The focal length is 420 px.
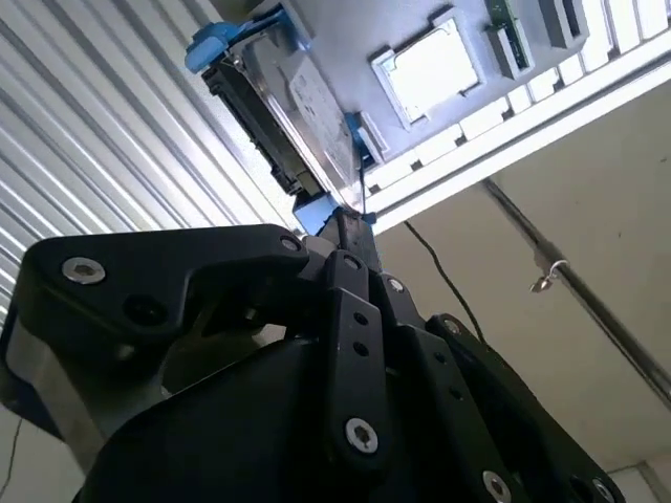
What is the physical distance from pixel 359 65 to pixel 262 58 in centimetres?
13.5

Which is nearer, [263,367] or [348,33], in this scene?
[263,367]

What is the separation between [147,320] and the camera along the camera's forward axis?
0.236 feet

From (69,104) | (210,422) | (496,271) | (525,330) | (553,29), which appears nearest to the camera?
(210,422)

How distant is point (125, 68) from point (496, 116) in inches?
11.03

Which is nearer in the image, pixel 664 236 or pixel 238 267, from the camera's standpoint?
pixel 238 267

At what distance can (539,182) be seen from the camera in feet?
3.997

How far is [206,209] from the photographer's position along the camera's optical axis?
363 millimetres

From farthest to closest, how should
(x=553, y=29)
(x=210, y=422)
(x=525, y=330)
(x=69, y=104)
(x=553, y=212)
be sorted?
(x=525, y=330) > (x=553, y=212) > (x=69, y=104) > (x=553, y=29) > (x=210, y=422)

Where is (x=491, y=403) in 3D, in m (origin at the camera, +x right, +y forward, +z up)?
(0.037, 0.098, -0.037)

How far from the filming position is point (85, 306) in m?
0.065

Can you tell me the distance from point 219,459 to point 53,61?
1.135 feet

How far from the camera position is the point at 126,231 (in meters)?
0.384

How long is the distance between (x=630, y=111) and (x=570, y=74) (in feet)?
3.445

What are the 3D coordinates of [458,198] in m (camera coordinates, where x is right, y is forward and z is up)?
(0.376, 1.248, 0.153)

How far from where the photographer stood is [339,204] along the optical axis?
0.609 feet

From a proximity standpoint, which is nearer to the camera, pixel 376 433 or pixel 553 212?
pixel 376 433

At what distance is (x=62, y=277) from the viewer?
0.222ft

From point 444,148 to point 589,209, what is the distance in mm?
1168

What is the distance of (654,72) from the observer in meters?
0.298

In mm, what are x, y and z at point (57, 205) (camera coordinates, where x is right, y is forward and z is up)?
(-242, 361, 38)

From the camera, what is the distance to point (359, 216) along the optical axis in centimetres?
16.9

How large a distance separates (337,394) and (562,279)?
0.500 m
